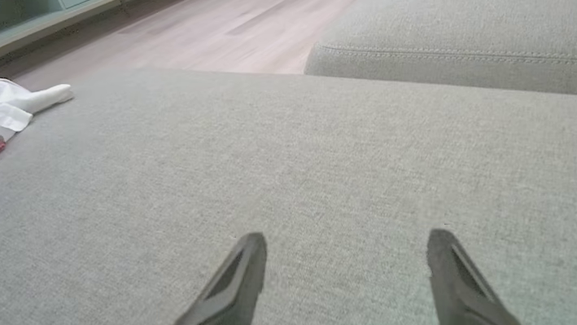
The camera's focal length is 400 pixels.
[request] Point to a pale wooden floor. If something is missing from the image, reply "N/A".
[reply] [242, 15]
